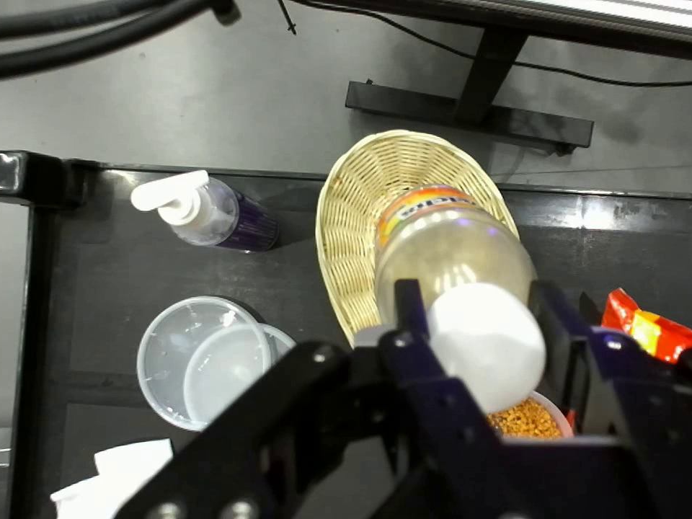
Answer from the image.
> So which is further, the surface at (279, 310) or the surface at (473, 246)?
The surface at (279, 310)
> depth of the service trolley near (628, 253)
46.8cm
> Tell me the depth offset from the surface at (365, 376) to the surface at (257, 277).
38.6cm
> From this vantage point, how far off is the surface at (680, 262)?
46.3cm
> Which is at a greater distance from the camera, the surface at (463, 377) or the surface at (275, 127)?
The surface at (275, 127)
